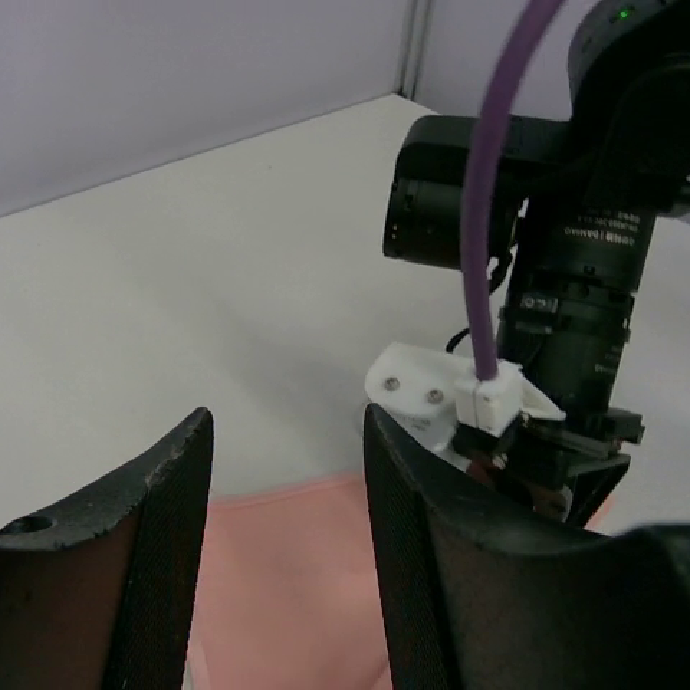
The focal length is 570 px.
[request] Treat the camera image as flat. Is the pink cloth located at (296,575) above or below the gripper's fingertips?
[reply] Below.
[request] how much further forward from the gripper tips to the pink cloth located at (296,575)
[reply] 2.3 centimeters.
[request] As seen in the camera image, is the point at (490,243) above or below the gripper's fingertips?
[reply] Above.
